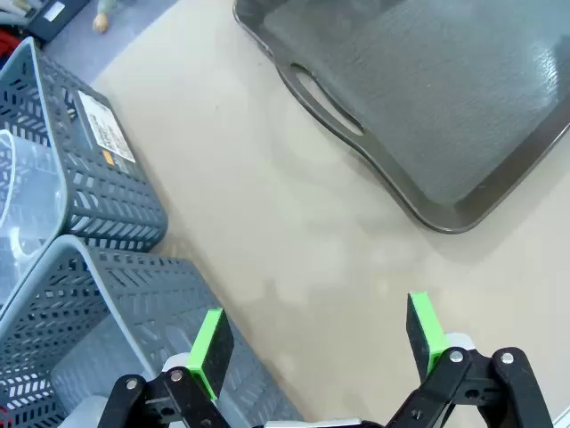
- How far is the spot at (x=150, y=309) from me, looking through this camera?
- 0.166 metres
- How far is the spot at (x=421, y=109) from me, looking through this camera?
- 0.234 metres
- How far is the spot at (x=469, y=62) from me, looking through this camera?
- 0.225 metres
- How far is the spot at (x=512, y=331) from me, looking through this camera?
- 0.204 metres
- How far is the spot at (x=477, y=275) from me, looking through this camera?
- 0.216 metres
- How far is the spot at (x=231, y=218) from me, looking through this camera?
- 0.265 metres
